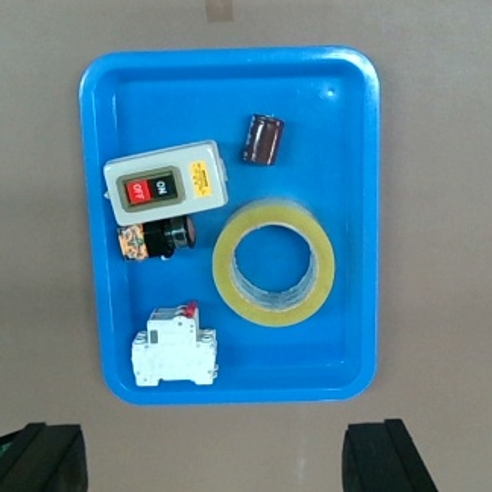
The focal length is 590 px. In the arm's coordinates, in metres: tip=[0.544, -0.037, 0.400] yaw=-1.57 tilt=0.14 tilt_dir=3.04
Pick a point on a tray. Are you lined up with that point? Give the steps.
Tray: at (233, 61)
Going straight down, the gripper lands at: (246, 210)
Error right in the image ≈ -0.010 m
Error up in the image ≈ 0.127 m
Image right, in the arm's axes = (cos(yaw), sin(yaw)) = (cos(-1.57), sin(-1.57)) = (0.001, -1.000)
Image up, in the arm's axes = (-sin(yaw), cos(yaw)) = (1.000, 0.001)
Move = error right × image right + error up × image up = -0.010 × (0.001, -1.000) + 0.127 × (1.000, 0.001) = (0.127, 0.010) m
Target = tip + move = (0.544, -0.037) + (0.127, 0.010) = (0.671, -0.027) m
Distance to move = √(0.127² + 0.010²) = 0.127 m
Lined up (within 0.02 m)? 0.127 ≥ 0.02, so no
